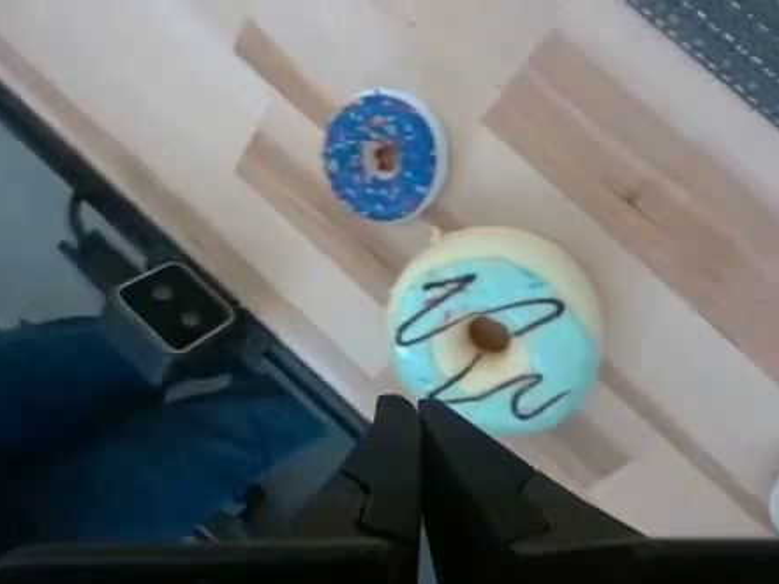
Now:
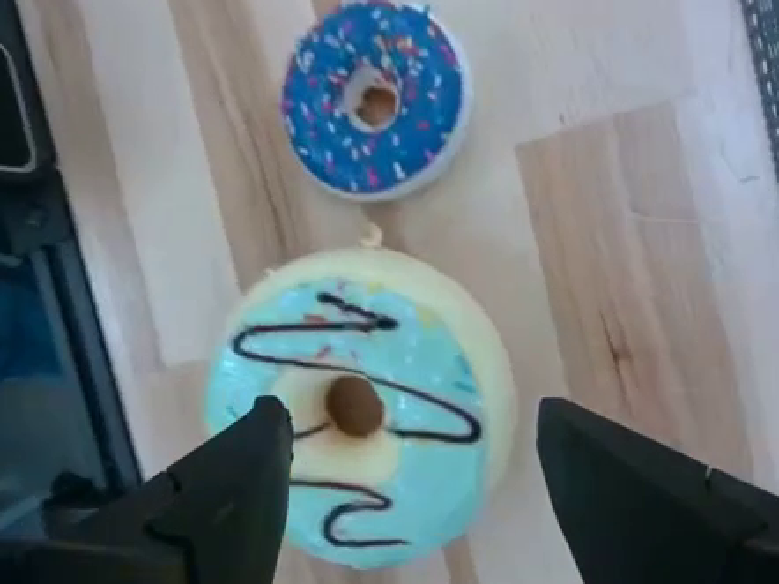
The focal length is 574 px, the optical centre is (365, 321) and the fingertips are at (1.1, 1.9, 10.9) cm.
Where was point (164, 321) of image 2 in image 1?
[354, 353]
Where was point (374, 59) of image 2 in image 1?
[367, 138]
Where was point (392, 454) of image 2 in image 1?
[523, 347]
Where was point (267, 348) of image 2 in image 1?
[417, 332]
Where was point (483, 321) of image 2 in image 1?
[528, 237]
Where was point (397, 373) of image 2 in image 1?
[494, 301]
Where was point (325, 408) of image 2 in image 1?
[472, 344]
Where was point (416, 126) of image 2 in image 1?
[413, 158]
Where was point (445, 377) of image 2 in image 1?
[522, 286]
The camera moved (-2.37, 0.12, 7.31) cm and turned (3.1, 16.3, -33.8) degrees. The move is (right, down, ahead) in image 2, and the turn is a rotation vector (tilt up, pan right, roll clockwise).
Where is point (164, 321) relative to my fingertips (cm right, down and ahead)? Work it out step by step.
Same point in image 1: (354, 353)
Lens distortion: small
Without the rotation = (354, 353) rotated by (-3.1, -16.3, 33.8) degrees = (168, 324)
Disparity in x = 168 - 164 = 4 px, too small to triangulate
Depth: about 18.2 cm
Right of the camera = (x - centre x) * depth / focal length = (164 - 365) * 18.2 / 574 = -6.4 cm
Down from the camera = (y - centre y) * depth / focal length = (321 - 321) * 18.2 / 574 = 0.0 cm
Offset = (right, down, depth) - fingertips = (-6.4, 0.0, 18.2) - (1.1, 1.9, 10.9) = (-7.5, -1.9, 7.3) cm
Between the fingers? no
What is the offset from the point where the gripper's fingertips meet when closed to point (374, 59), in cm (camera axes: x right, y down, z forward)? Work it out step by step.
Same point in image 1: (367, 138)
Lens distortion: small
Without the rotation = (367, 138) rotated by (-3.1, -16.3, 33.8) degrees = (305, 153)
Disparity in y = 153 - 59 = 94 px
Pixels from centre = 153 - 321 = -168 px
Depth = (focal length * move down - pixels from centre * move ahead) / disparity = (574 * 0.12 - (-168) * 7.31) / 94 = (68.88 - (-1228.08)) / 94 = 1296.96 / 94 = 13.8 cm
Right of the camera = (x - centre x) * depth / focal length = (374 - 365) * 13.8 / 574 = 0.2 cm
Down from the camera = (y - centre y) * depth / focal length = (59 - 321) * 13.8 / 574 = -6.3 cm
Offset = (right, down, depth) - fingertips = (0.2, -6.3, 13.8) - (1.1, 1.9, 10.9) = (-0.9, -8.2, 2.9) cm
Between the fingers? no
